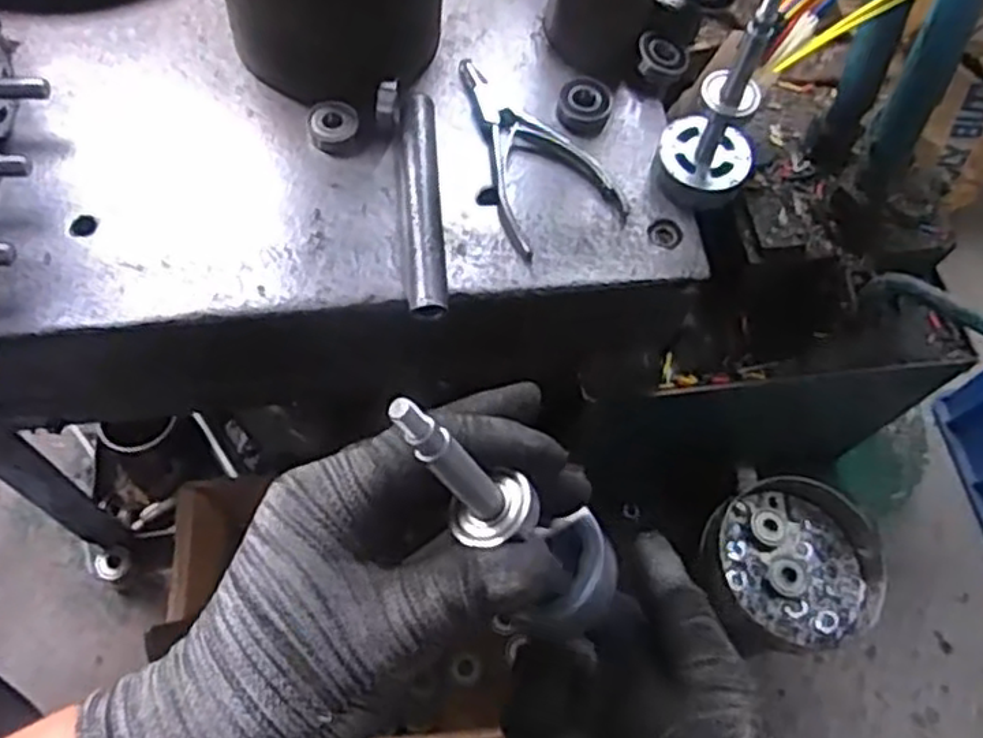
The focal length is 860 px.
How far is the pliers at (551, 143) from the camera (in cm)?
51.0
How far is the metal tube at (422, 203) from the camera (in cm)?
48.0
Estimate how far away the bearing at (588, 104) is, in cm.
52.6
